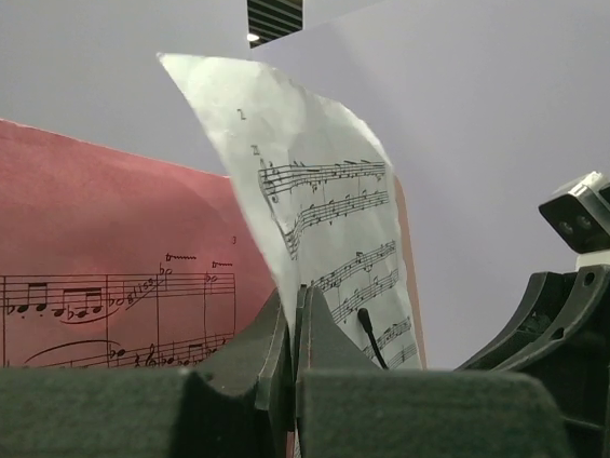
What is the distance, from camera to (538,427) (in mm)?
31

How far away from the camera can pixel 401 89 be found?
62.7 cm

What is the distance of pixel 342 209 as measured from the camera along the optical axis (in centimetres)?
17.8

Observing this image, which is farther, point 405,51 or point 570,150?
point 405,51

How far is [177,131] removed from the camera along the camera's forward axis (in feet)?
2.197

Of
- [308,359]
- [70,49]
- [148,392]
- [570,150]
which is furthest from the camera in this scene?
[70,49]

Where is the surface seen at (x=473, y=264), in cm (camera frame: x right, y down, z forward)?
(24.8, 5.2, 61.2)

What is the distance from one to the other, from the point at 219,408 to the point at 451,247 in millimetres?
625

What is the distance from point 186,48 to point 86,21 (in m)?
0.149

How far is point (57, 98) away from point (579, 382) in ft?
2.018

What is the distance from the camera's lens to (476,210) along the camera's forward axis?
59.6 centimetres

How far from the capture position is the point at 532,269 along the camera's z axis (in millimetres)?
566

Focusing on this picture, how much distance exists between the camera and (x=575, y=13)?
1.634ft

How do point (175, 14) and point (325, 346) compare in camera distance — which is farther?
point (175, 14)

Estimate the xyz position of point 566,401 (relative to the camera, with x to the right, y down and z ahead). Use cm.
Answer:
(12.7, 8.4, 19.7)

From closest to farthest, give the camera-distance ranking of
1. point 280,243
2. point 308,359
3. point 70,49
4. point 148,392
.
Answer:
point 148,392 < point 308,359 < point 280,243 < point 70,49

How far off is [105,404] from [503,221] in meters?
0.619

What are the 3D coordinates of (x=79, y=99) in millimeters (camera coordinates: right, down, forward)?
(-296, -169, 566)

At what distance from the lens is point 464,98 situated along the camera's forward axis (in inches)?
22.86

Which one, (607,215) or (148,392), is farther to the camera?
(607,215)

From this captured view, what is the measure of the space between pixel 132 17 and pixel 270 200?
0.627 m

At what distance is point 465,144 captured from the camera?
58.9cm

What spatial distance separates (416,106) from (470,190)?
14.6 cm
